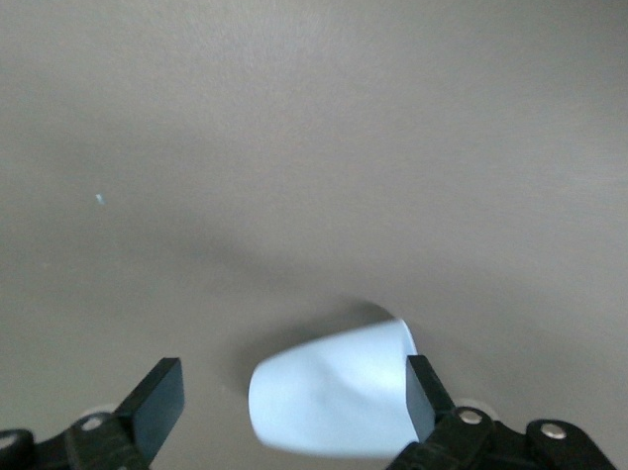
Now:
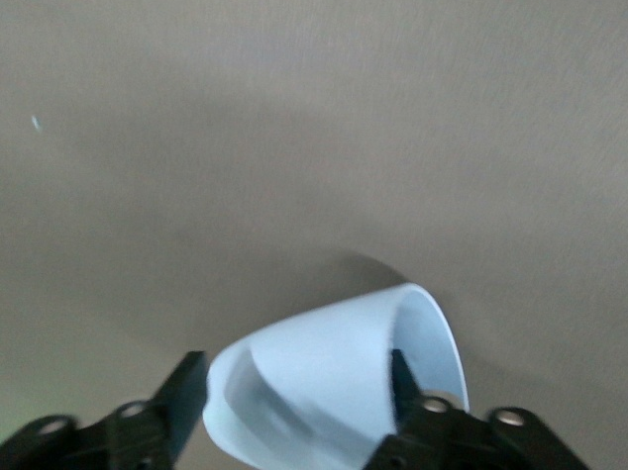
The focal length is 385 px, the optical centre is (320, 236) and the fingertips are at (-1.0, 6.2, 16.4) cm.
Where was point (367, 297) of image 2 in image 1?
[369, 328]
